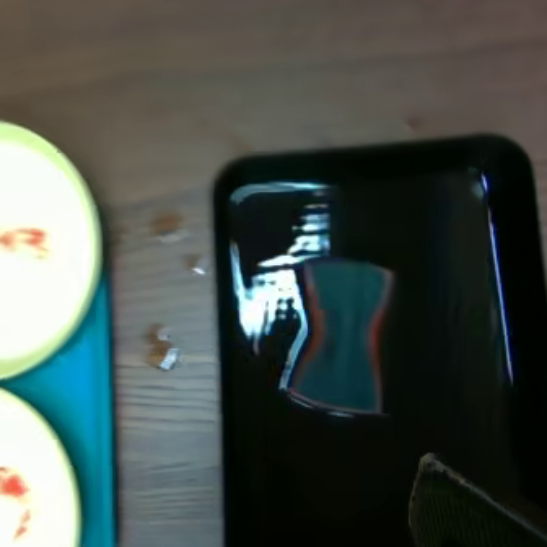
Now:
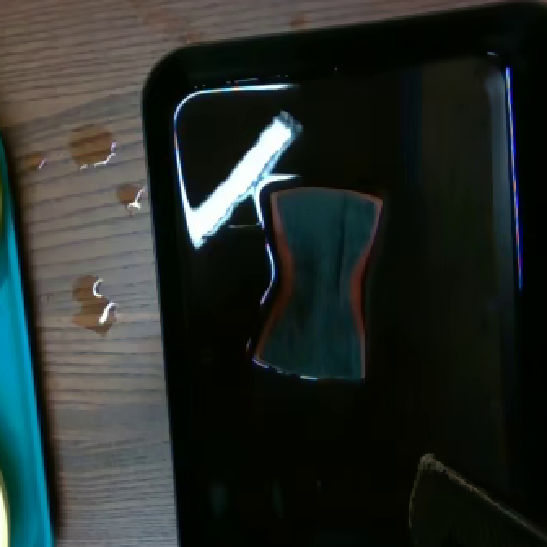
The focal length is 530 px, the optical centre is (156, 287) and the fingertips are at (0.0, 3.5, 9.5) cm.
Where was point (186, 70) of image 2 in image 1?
[242, 172]
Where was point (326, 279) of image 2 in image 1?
[348, 330]
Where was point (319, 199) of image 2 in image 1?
[342, 268]
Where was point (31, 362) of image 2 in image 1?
[109, 391]
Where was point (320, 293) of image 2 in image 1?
[343, 341]
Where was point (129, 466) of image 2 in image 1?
[181, 487]
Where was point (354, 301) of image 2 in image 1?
[371, 349]
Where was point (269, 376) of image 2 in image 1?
[302, 409]
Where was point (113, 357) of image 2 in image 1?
[172, 391]
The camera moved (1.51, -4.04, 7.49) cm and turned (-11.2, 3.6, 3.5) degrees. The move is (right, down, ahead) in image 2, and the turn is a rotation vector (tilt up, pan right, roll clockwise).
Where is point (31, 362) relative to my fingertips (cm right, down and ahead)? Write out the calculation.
Match in image 1: (109, 391)
Lens distortion: small
Corrected for the turn = (109, 391) rotated by (11.2, -3.6, -3.5) degrees = (80, 290)
Parallax in y = 290 − 362 = -72 px
Pixels from centre = 290 − 287 = 3 px
Depth = (focal length × move down − pixels from centre × move ahead) ÷ parallax = (530 × (-4.04) − 3 × 7.49) ÷ (-72) = (-2141.2 − 22.47) ÷ (-72) = -2163.67 ÷ (-72) = 30.1 cm
Right of the camera = (x − centre x) × depth ÷ focal length = (31 − 156) × 30.1 ÷ 530 = -7.1 cm
Down from the camera = (y − centre y) × depth ÷ focal length = (362 − 287) × 30.1 ÷ 530 = 4.3 cm
Offset = (right, down, depth) − fingertips = (-7.1, 4.3, 30.1) − (0.0, 3.5, 9.5) = (-7.1, 0.8, 20.6) cm
If I closed now, would that point be between the fingertips? no
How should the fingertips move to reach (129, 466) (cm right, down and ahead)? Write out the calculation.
Match in image 1: (181, 487)
Lens distortion: small
Corrected for the turn = (181, 487) rotated by (11.2, -3.6, -3.5) degrees = (156, 374)
Parallax in y = 374 − 466 = -92 px
Pixels from centre = 374 − 287 = 87 px
Depth = (focal length × move down − pixels from centre × move ahead) ÷ parallax = (530 × (-4.04) − 87 × 7.49) ÷ (-92) = (-2141.2 − 651.63) ÷ (-92) = -2792.83 ÷ (-92) = 30.4 cm
Right of the camera = (x − centre x) × depth ÷ focal length = (129 − 156) × 30.4 ÷ 530 = -1.5 cm
Down from the camera = (y − centre y) × depth ÷ focal length = (466 − 287) × 30.4 ÷ 530 = 10.3 cm
Offset = (right, down, depth) − fingertips = (-1.5, 10.3, 30.4) − (0.0, 3.5, 9.5) = (-1.5, 6.8, 20.9) cm
If I closed now, would that point be between the fingertips? no
